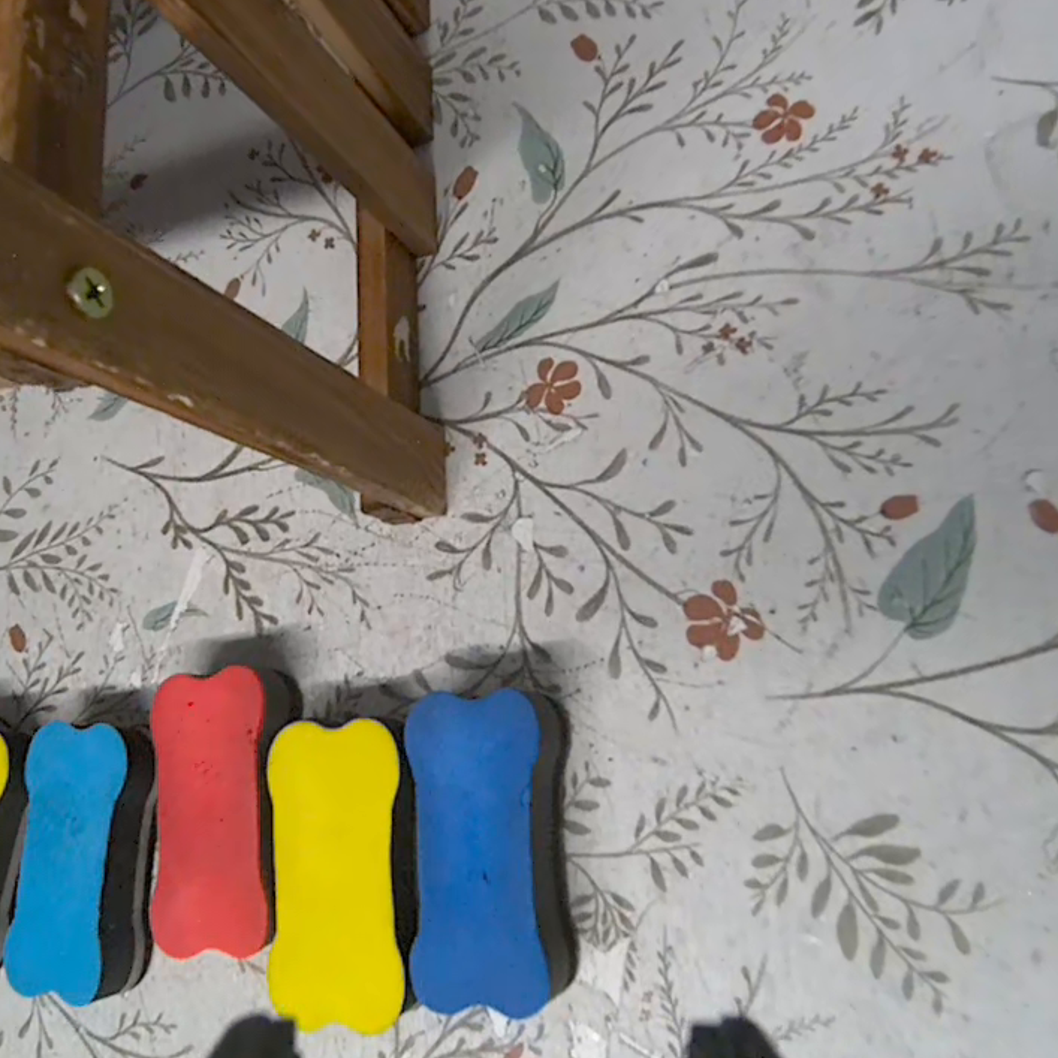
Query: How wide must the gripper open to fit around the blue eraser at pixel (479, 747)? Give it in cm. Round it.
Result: 4 cm.
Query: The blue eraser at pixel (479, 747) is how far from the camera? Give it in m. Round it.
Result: 0.25 m.
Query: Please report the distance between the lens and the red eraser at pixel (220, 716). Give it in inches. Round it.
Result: 11 in.
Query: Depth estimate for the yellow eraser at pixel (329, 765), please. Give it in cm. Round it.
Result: 26 cm.
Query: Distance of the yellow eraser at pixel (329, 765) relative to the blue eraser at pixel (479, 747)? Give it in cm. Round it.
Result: 4 cm.
